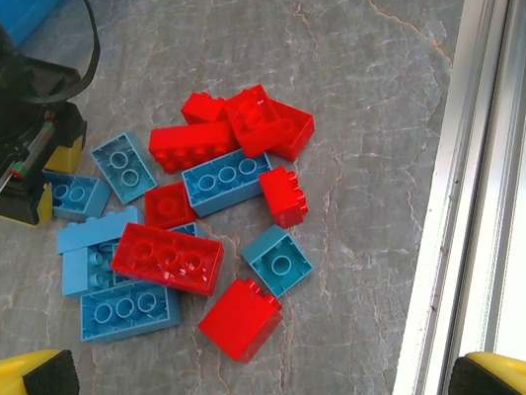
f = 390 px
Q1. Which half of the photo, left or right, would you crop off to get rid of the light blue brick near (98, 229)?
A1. left

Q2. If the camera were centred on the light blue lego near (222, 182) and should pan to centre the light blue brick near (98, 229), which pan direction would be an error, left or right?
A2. right

